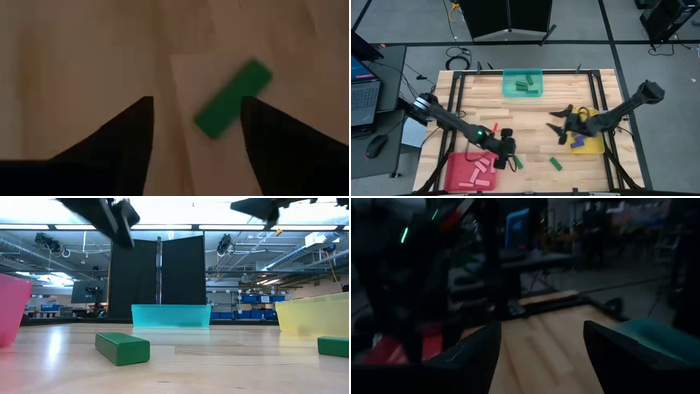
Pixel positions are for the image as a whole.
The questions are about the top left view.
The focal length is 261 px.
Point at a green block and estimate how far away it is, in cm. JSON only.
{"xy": [232, 99], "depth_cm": 21.4}
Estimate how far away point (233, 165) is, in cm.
21.4
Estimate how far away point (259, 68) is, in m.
0.22
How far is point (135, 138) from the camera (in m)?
0.07
